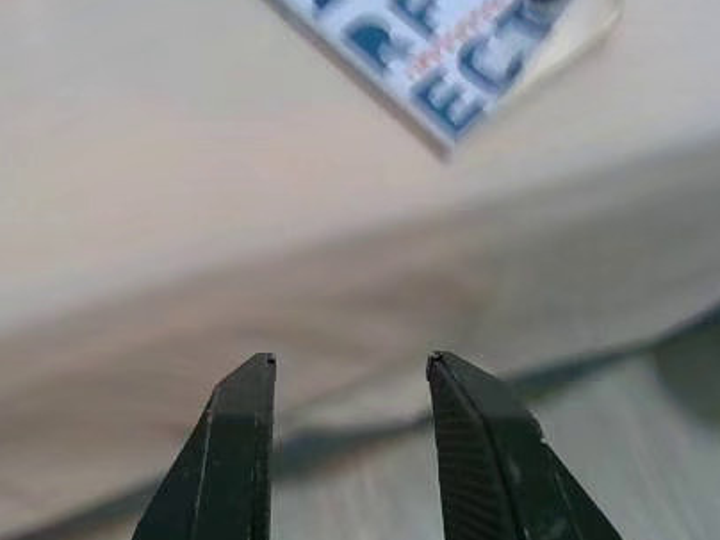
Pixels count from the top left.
(1) Estimate depth: the spot at pixel (196, 291). (in cm) No need to be exact. Format: JSON
Solution: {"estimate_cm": 38}
(2) the depth at the spot at pixel (130, 270)? (in cm) No need to be exact. Format: JSON
Solution: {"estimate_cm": 37}
(3) What's the distance from my viewpoint to the spot at pixel (321, 223)? (in cm) No need to be exact. Format: JSON
Solution: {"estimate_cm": 39}
(4) What's the depth of the spot at pixel (450, 195) in this frame? (in cm) No need to be exact. Format: JSON
Solution: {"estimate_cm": 41}
(5) camera to the spot at pixel (16, 450) distance pls
(in cm) No need to be exact. Format: JSON
Solution: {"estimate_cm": 40}
(6) What's the length of the vector from the spot at pixel (196, 291) to the spot at pixel (450, 195)? (in cm) No need to be exact. Format: JSON
Solution: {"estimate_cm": 15}
(7) How far is it from the spot at pixel (234, 97) over to the spot at pixel (321, 223)? (in cm) No need to be exact. Format: JSON
Solution: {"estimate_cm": 10}
